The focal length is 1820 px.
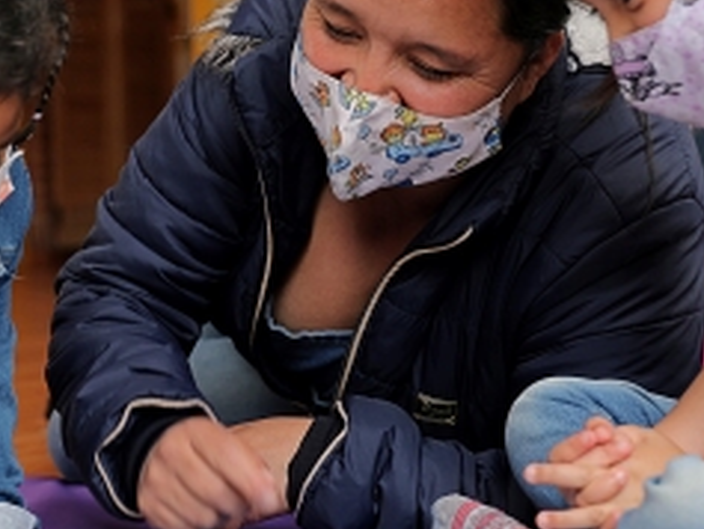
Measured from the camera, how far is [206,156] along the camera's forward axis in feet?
5.39

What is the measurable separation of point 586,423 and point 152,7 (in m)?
5.84

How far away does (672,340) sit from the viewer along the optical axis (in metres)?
1.58

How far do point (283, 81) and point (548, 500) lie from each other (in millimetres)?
435

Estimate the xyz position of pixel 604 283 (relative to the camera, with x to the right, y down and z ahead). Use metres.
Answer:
(0.22, 0.02, 1.57)

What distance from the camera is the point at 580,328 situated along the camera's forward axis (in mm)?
1565

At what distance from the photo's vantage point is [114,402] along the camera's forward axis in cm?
147

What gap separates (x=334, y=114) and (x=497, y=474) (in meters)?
0.33

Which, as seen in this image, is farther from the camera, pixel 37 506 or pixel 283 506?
pixel 37 506

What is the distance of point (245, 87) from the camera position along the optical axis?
160 cm

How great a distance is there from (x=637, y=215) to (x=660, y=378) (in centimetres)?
14

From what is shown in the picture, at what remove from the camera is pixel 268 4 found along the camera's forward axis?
166 cm

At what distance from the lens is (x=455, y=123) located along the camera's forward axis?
146cm

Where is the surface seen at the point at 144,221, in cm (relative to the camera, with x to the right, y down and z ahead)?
(-19, -4, 165)

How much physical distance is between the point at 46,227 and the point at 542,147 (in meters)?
5.60

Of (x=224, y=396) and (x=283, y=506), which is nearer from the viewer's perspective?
(x=283, y=506)

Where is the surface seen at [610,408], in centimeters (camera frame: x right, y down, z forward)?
(21, 11, 146)

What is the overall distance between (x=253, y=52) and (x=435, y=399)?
1.17 feet

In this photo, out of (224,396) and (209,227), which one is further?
(224,396)

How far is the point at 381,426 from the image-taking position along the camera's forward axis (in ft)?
4.85

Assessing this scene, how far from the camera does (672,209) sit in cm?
160
